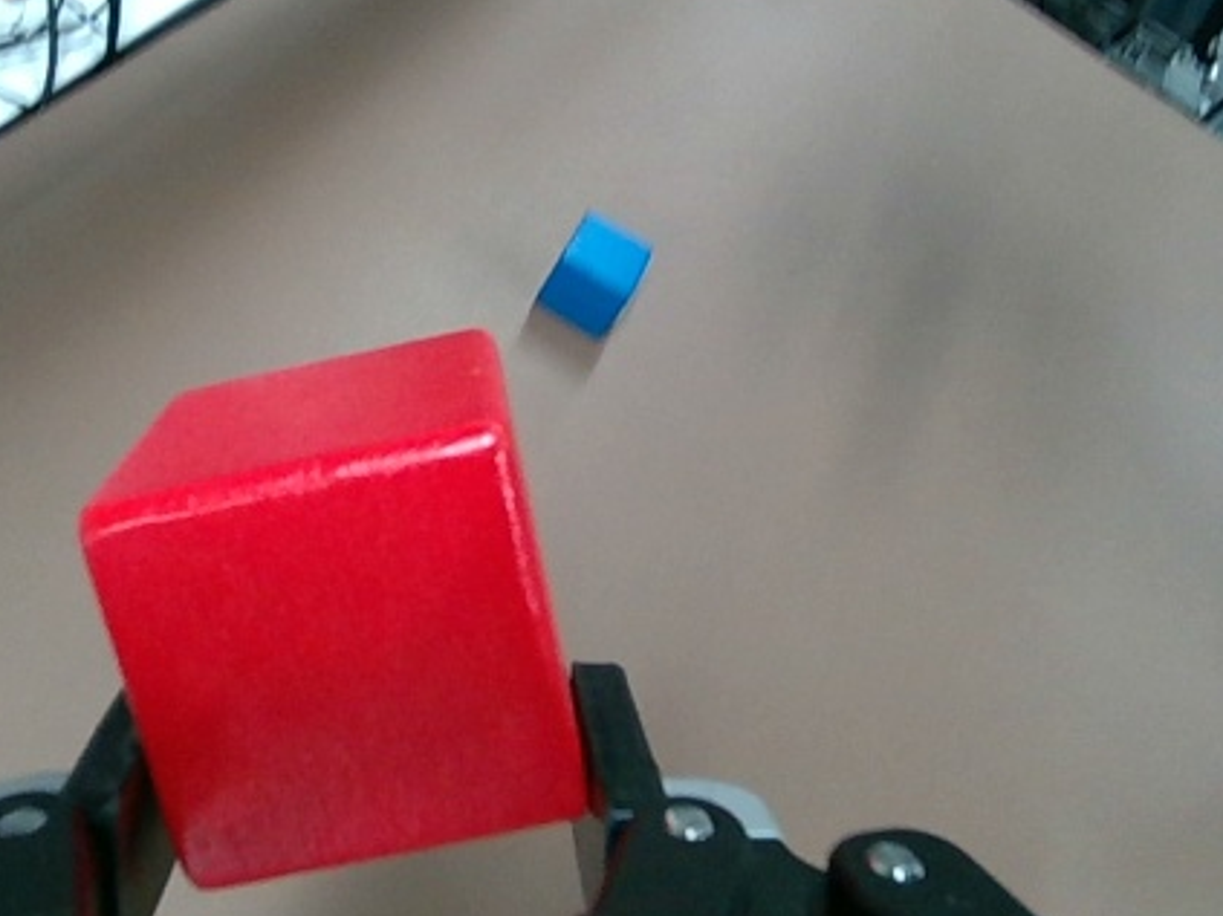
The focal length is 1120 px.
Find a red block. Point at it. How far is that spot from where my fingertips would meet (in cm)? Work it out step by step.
Where the fingertips would meet: pixel (381, 721), depth ≈ 16.4 cm
Red block: pixel (316, 573), depth ≈ 12.0 cm
Forward = object depth - fingertip depth = 12.0 - 16.4 = -4.4 cm
Right of the fingertips ≈ -0.4 cm
Down from the fingertips ≈ -3.3 cm
Distance = √(forward² + right² + down²) = √((-4.4)² + (-0.4)² + (-3.3)²) = 5.5 cm
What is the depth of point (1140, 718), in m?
0.694
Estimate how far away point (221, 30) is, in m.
0.797
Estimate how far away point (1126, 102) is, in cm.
117.3
